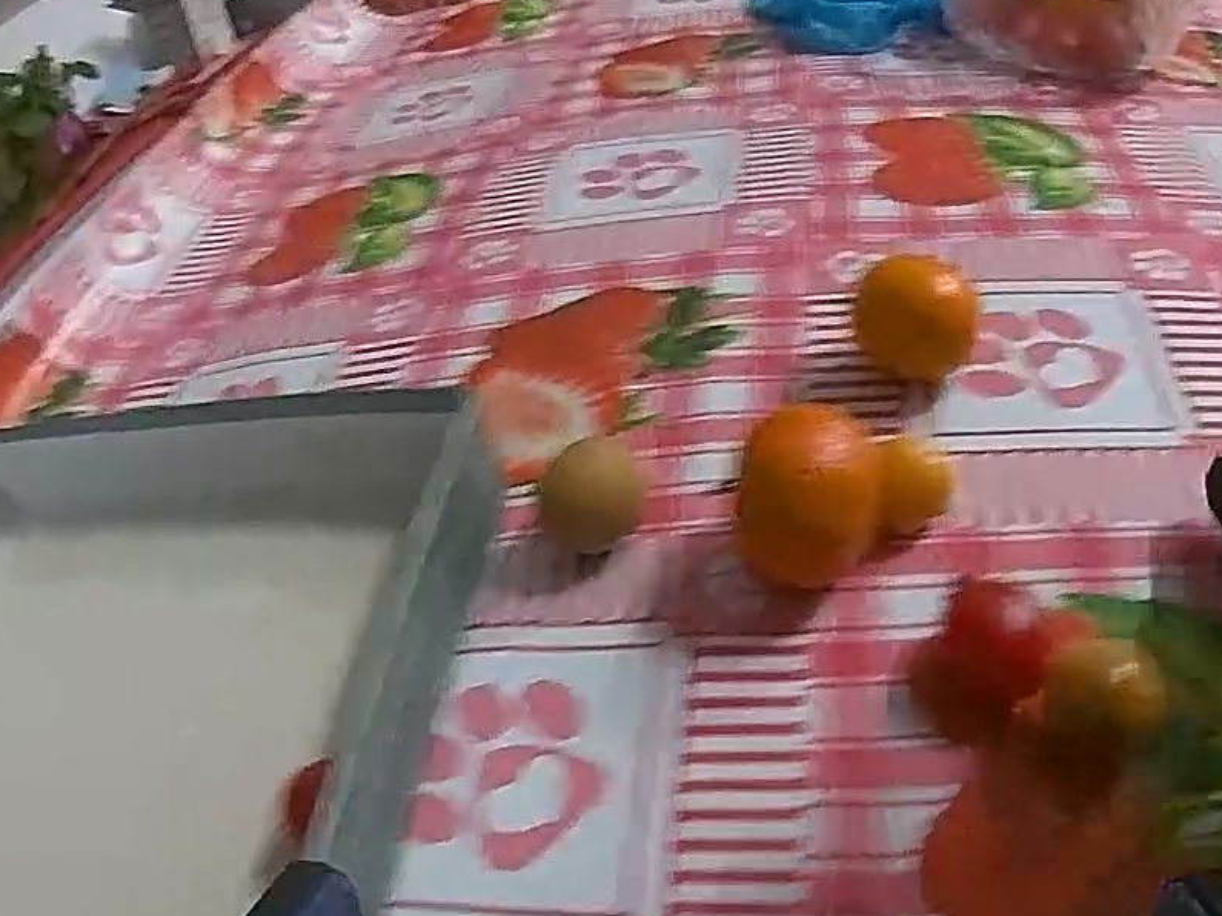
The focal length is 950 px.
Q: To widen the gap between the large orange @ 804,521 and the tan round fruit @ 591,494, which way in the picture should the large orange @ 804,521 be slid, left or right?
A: Right
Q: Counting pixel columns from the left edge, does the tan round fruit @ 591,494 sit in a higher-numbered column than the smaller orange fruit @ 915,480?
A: No
